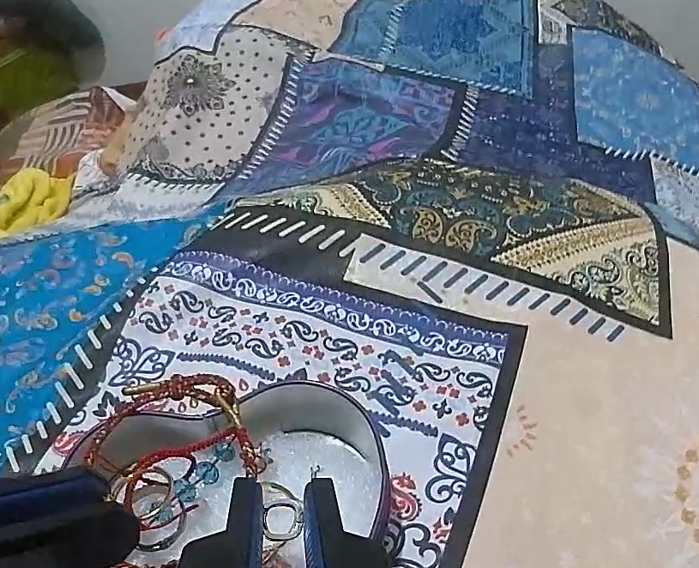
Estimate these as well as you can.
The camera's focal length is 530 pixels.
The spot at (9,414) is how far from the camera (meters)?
Roughly 0.20 m
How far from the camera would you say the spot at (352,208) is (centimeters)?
Roughly 27 cm
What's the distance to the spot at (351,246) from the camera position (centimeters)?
Roughly 25 cm
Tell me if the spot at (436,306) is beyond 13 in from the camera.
No
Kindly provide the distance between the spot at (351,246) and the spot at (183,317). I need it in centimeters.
Roughly 9 cm
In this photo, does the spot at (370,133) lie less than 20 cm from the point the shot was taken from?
No
